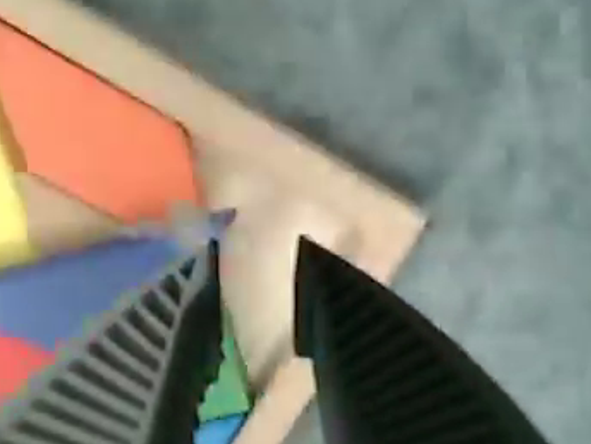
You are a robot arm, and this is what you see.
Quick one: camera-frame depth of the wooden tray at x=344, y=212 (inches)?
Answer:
The wooden tray at x=344, y=212 appears at a camera distance of 6.5 in.
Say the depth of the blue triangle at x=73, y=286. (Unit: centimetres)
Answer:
The estimated depth of the blue triangle at x=73, y=286 from the camera is 16.1 cm.
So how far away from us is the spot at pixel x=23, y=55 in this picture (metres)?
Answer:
The spot at pixel x=23, y=55 lies at roughly 0.152 m from the camera.
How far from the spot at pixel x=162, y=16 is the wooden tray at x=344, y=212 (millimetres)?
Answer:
In the real scene, the wooden tray at x=344, y=212 and the spot at pixel x=162, y=16 are separated by 55 mm, point to point.
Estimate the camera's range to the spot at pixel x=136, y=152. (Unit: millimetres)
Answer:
Looking through the camera, the spot at pixel x=136, y=152 is about 158 mm away.
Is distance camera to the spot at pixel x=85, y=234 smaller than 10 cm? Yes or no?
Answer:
no
